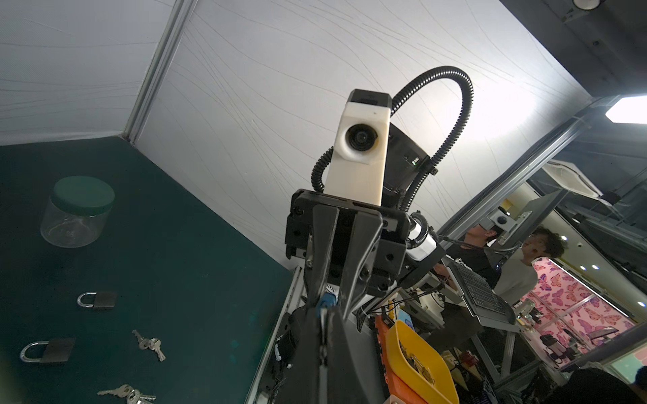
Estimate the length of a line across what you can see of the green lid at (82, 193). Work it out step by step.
Real size ≈ 7.7 cm
Opposite edges: (78, 215), (87, 176)
Size in the image = sqrt((87 - 78)^2 + (215 - 176)^2) = 40 px
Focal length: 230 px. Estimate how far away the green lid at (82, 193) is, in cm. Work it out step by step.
Depth = focal length * real size / size in the image = 230 * 7.7 / 40 = 44.3 cm
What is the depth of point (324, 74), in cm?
66.4
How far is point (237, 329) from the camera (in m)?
0.535
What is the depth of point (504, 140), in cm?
64.3
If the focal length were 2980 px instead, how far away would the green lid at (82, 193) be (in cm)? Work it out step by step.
Depth = focal length * real size / size in the image = 2980 * 7.7 / 40 = 573.6 cm
